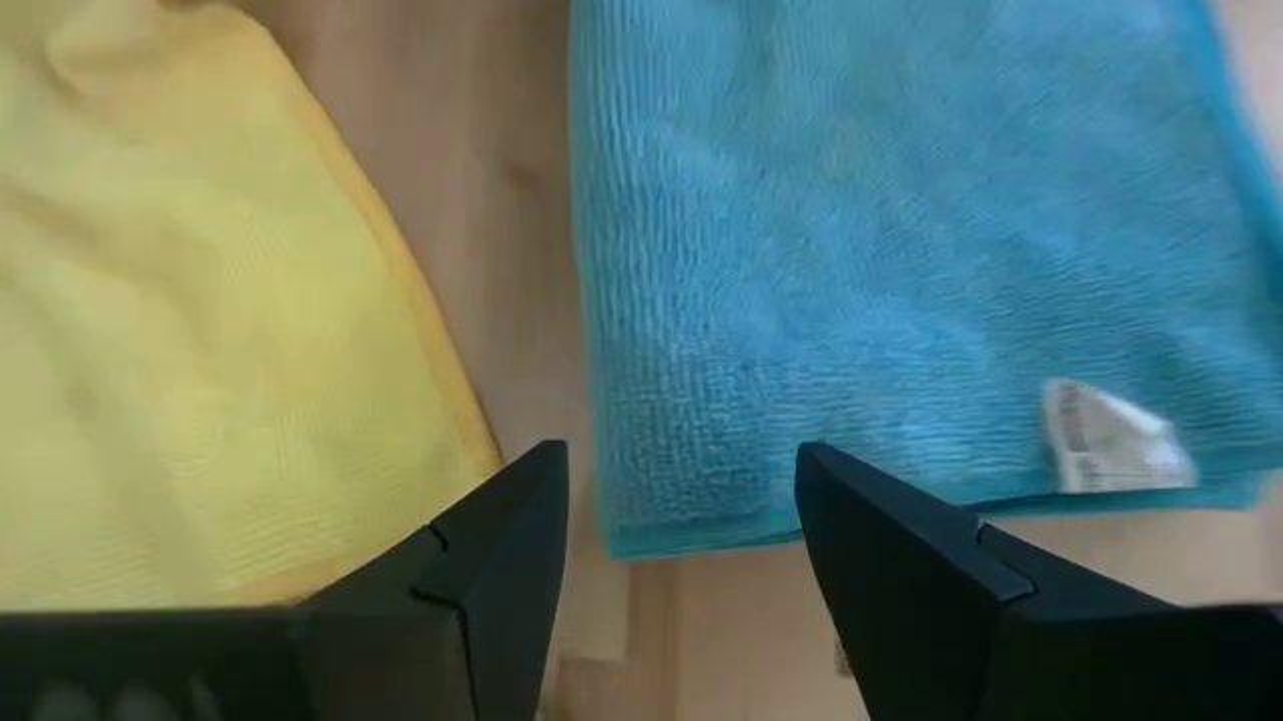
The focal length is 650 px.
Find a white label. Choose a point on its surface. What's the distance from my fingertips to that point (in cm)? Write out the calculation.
Where the fingertips would meet: at (700, 468), depth ~ 10.9 cm
White label: at (1109, 437), depth ~ 11.9 cm
Forward = object depth - fingertip depth = 11.9 - 10.9 = 1.0 cm
Right of the fingertips ~ 7.7 cm
Down from the fingertips ~ -0.4 cm
Distance = sqrt(forward**2 + right**2 + down**2) = sqrt(1.0**2 + 7.7**2 + (-0.4)**2) = 7.8 cm
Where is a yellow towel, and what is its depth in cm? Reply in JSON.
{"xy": [201, 343], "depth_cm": 14.0}
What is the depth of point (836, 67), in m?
0.142
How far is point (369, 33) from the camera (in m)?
0.162
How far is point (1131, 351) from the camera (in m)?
0.124
